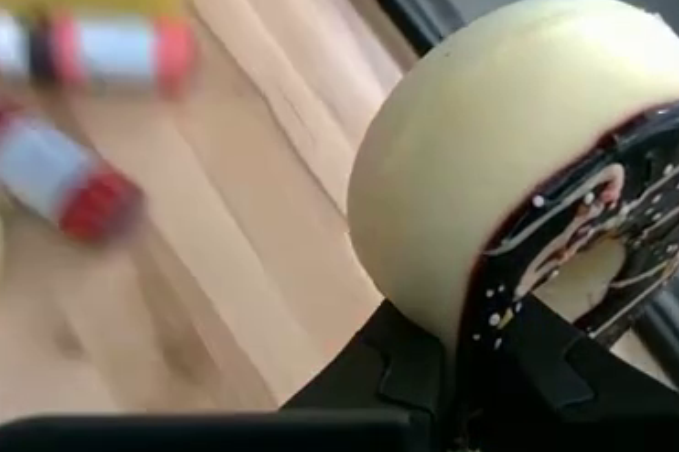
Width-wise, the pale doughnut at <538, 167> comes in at 6 centimetres.
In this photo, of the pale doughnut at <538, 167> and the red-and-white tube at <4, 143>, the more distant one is the red-and-white tube.
